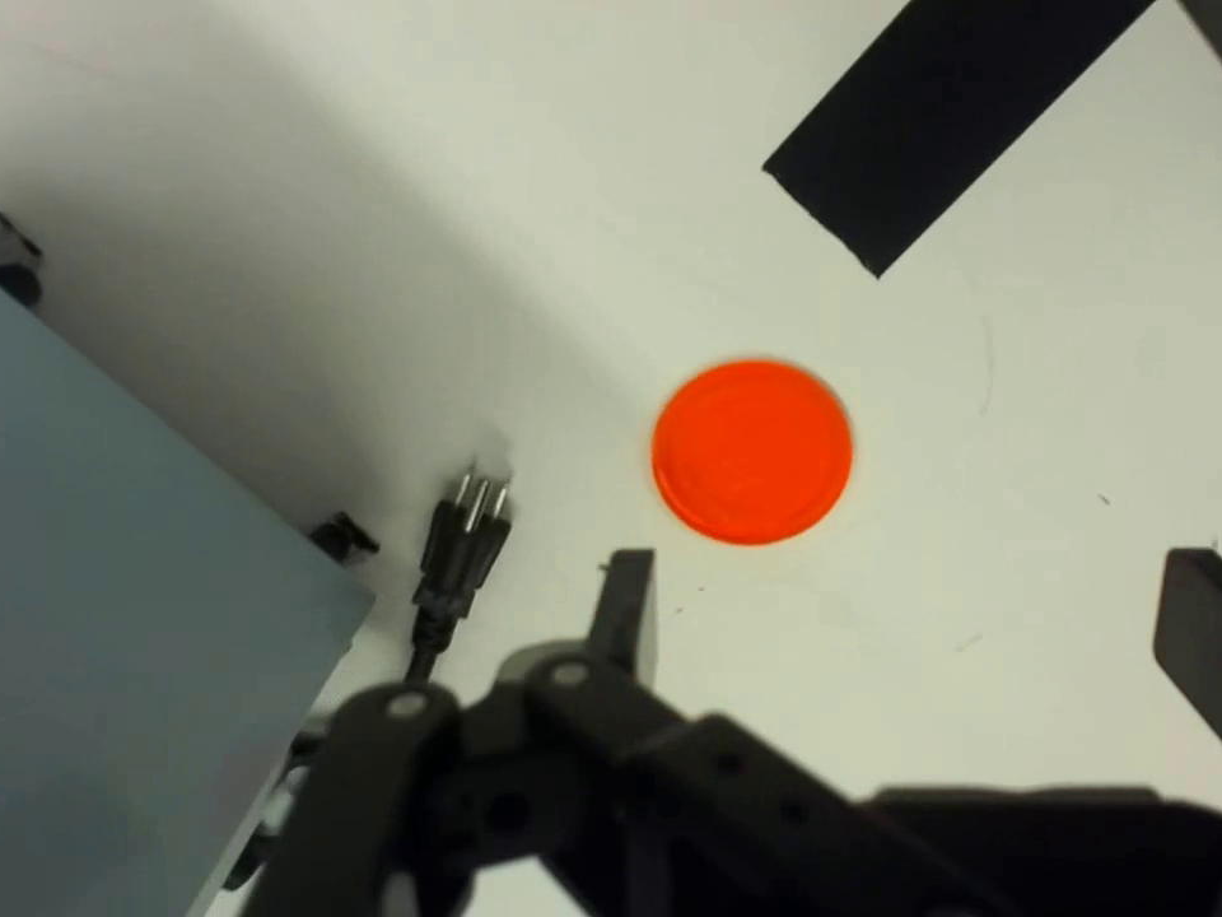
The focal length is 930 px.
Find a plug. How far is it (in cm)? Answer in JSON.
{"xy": [455, 568], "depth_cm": 31.1}
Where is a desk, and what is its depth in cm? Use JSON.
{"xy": [1024, 432], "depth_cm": 31.2}
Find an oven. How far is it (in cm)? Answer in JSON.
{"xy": [94, 573], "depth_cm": 20.8}
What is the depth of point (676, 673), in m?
0.35
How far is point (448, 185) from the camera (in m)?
0.28
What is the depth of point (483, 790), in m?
0.11
